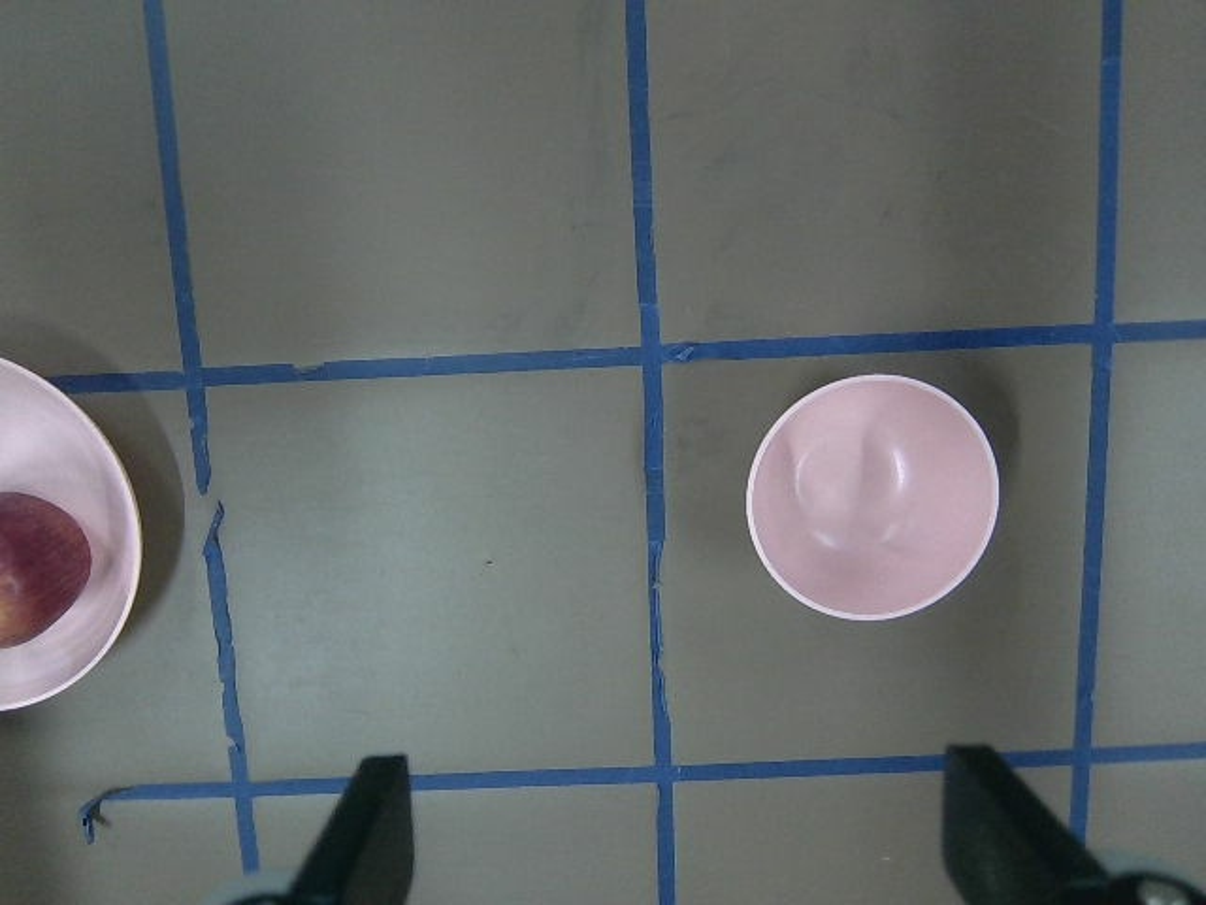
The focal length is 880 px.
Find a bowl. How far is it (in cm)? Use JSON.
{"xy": [873, 491], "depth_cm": 46.3}
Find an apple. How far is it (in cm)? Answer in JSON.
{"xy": [44, 545], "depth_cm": 43.1}
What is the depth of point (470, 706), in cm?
48.9
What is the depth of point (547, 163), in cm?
44.2
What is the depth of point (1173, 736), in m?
0.487
